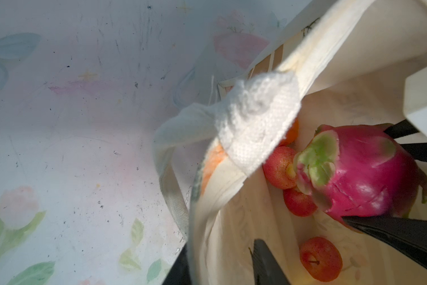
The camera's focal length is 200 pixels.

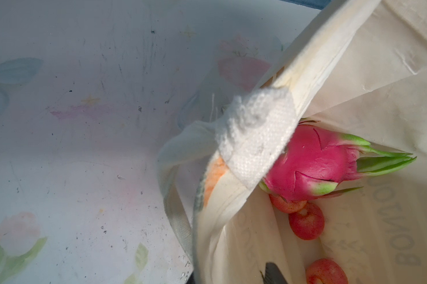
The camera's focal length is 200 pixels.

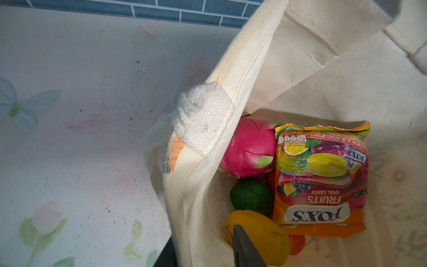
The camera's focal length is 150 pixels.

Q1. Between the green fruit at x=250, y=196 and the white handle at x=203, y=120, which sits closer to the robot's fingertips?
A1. The white handle

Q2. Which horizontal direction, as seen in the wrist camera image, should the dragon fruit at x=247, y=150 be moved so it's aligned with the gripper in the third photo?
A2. Left

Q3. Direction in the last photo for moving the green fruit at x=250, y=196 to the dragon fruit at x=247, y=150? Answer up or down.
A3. Up

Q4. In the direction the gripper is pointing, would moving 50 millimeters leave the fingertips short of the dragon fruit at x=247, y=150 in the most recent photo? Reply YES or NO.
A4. YES

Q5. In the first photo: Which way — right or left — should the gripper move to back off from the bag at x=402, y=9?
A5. Left

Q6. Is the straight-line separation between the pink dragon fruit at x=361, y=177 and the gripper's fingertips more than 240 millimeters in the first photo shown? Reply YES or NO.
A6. NO

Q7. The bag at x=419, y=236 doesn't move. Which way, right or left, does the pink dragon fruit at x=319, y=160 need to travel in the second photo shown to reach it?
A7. Right

